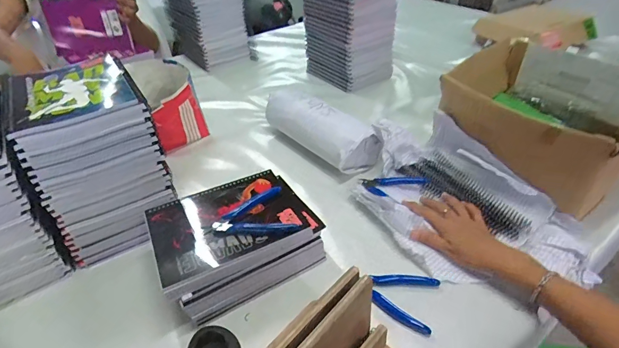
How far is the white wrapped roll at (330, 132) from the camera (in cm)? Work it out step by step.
Edge pixels: (270, 94), (375, 163)
Real span across the line of sight ≈ 26.1 cm
Span in pixels = √((375 − 270)² + (163 − 94)²) = 126 px
Focal length ≈ 370 px
Distance = focal length × real span / span in pixels = 370 × 26.1 / 126 = 76.6 cm
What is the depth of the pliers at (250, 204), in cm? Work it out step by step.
Edge pixels: (203, 232), (281, 190)
Real span across the line of sight ≈ 12.7 cm
Span in pixels = √((281 − 203)² + (232 − 190)²) = 89 px
Distance = focal length × real span / span in pixels = 370 × 12.7 / 89 = 52.8 cm
